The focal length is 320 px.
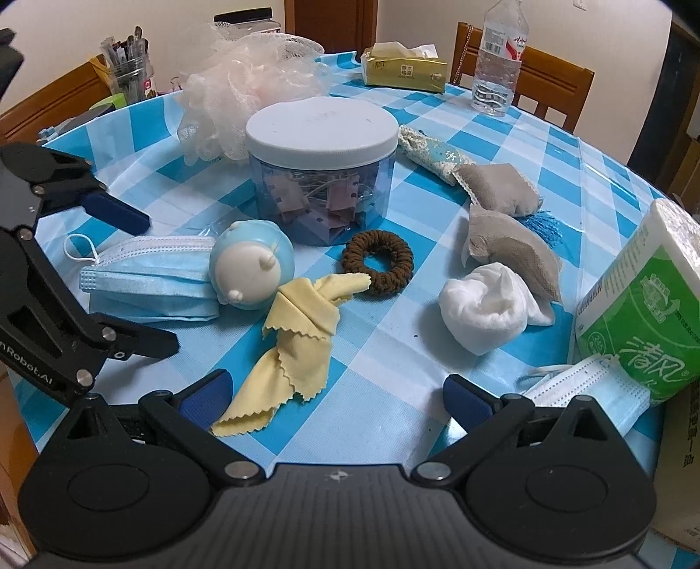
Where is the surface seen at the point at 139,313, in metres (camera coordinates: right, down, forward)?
(-0.113, 0.007, 0.160)

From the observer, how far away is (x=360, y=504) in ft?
0.157

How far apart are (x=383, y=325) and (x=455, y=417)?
6.8cm

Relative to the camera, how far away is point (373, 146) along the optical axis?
0.538 ft

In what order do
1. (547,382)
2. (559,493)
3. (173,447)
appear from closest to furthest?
(559,493), (173,447), (547,382)

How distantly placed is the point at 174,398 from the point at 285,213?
0.451 ft

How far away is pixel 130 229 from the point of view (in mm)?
191

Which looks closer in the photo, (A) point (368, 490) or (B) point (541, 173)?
(A) point (368, 490)

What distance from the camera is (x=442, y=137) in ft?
1.080

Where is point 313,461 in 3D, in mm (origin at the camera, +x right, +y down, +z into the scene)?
(-11, 71, 131)

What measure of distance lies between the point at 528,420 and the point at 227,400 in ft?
0.384

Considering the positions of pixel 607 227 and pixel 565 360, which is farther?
pixel 607 227

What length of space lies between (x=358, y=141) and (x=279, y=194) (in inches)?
2.23

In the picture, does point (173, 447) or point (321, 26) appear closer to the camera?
point (173, 447)

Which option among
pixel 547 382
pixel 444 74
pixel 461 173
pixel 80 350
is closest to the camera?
pixel 80 350

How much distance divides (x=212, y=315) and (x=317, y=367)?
0.068 metres

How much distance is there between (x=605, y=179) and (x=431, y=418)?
17.51 inches

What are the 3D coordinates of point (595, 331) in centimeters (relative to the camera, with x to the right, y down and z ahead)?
(15.2, 1.8, 14.8)

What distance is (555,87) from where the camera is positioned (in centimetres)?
56.5

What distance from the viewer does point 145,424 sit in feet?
0.246

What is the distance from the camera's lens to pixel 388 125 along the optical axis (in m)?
0.180

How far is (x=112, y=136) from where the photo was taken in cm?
24.5

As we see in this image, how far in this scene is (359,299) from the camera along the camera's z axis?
185 millimetres
